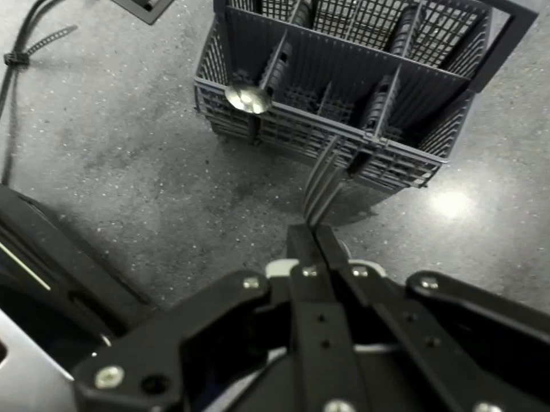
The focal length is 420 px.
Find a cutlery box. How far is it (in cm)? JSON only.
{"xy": [320, 66], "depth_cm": 39.3}
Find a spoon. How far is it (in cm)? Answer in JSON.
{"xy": [248, 99], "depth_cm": 31.9}
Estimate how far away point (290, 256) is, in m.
0.154
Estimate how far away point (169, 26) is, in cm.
50.8
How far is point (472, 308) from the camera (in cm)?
10.8
